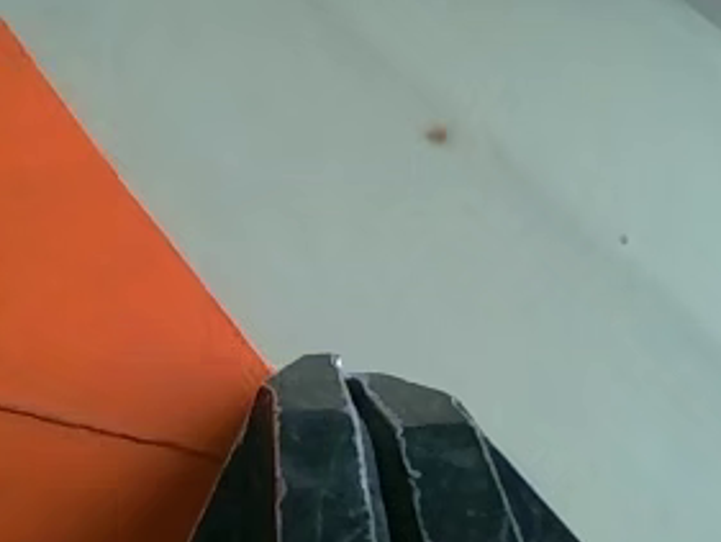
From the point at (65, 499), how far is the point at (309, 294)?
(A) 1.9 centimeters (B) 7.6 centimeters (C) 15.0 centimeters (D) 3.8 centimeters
(D) 3.8 centimeters
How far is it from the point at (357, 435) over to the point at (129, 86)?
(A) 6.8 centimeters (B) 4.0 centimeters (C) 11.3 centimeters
(A) 6.8 centimeters
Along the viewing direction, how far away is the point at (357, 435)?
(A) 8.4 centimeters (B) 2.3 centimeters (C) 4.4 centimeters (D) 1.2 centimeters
(A) 8.4 centimeters
